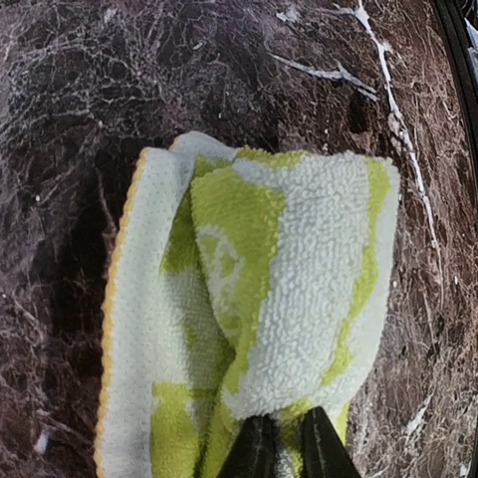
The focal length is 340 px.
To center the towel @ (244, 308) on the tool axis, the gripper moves 0.010 m to the left and 0.043 m up.
